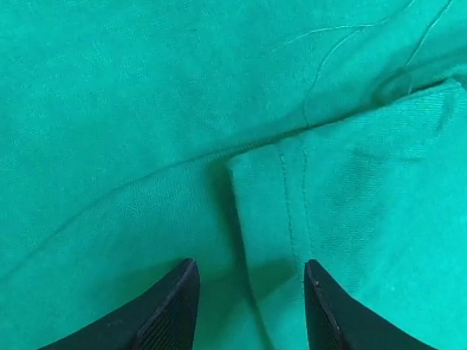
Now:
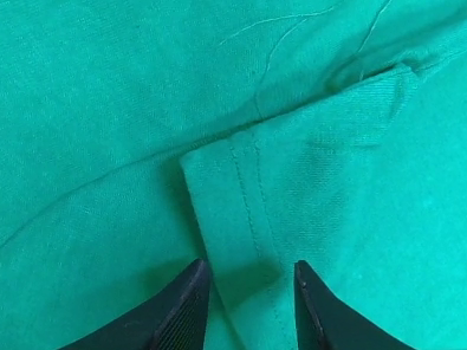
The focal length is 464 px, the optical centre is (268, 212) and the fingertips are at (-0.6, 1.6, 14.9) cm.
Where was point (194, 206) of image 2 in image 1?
[238, 208]
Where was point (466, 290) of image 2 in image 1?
out of view
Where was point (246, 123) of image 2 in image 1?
[293, 130]
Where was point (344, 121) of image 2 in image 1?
[391, 132]
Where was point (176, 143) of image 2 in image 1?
[224, 146]
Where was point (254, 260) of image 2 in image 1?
[290, 266]
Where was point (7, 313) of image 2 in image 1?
[50, 303]
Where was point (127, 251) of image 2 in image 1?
[168, 248]
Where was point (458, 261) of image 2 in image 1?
out of view
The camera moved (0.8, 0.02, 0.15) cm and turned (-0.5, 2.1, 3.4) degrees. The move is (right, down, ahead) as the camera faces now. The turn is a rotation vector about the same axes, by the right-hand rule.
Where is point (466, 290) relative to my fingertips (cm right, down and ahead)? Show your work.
Same point in image 1: out of view, so can't triangulate
Depth ≈ 20.5 cm
Right of the camera = (x − centre x) × depth ÷ focal length = (466 − 268) × 20.5 ÷ 464 = 8.7 cm
Down from the camera = (y − centre y) × depth ÷ focal length = (290 − 212) × 20.5 ÷ 464 = 3.4 cm
From the fingertips = (right, down, depth) − fingertips = (8.7, 3.4, 20.5) − (-0.6, 1.6, 14.9) = (9.3, 1.8, 5.6) cm
Between the fingers? no
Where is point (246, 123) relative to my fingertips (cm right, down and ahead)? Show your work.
Same point in image 1: (293, 130)
Lens distortion: small
Without the rotation = (293, 130) rotated by (0.5, -2.1, -3.4) degrees = (271, 125)
Parallax in x = 271 − 246 = 25 px
Pixels from centre = 271 − 268 = 3 px
Depth = (focal length × move right − pixels from centre × move ahead) ÷ parallax = (464 × 0.8 − 3 × 0.15) ÷ 25 = (371.2 − 0.45) ÷ 25 = 370.75 ÷ 25 = 14.8 cm
Right of the camera = (x − centre x) × depth ÷ focal length = (246 − 268) × 14.8 ÷ 464 = -0.7 cm
Down from the camera = (y − centre y) × depth ÷ focal length = (123 − 212) × 14.8 ÷ 464 = -2.8 cm
From the fingertips = (right, down, depth) − fingertips = (-0.7, -2.8, 14.8) − (-0.6, 1.6, 14.9) = (-0.1, -4.4, -0.1) cm
Between the fingers? no
